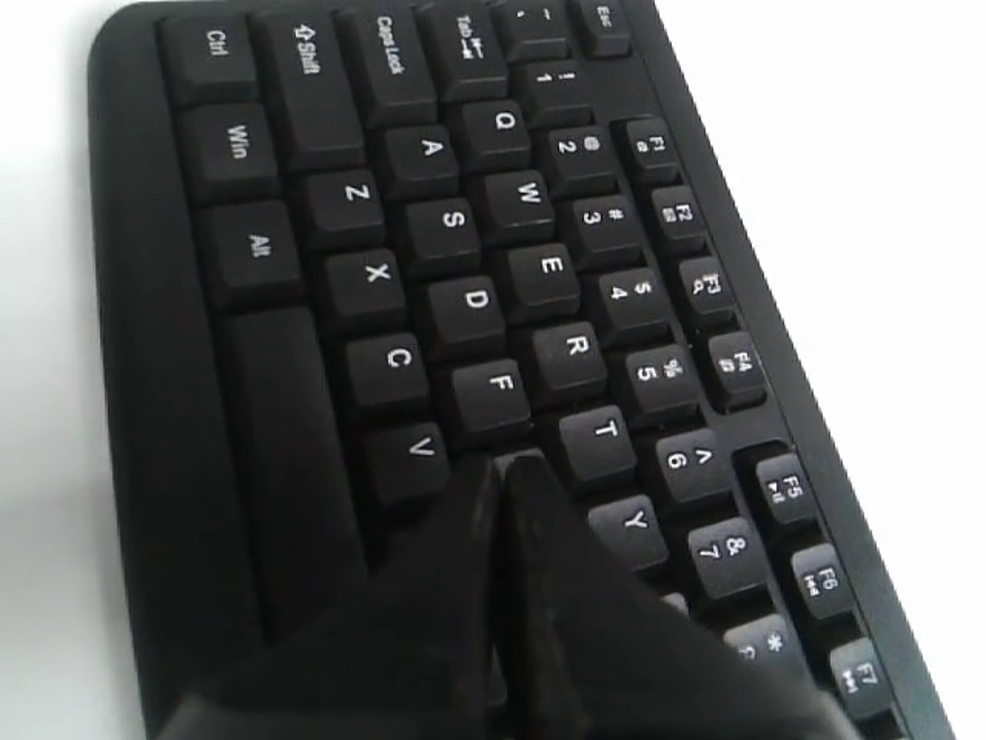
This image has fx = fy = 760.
What's the image-vertical offset of the keyboard at (449, 232) from the gripper's line in the wrist camera? Give it in centimeters.
up: 3.8 centimetres
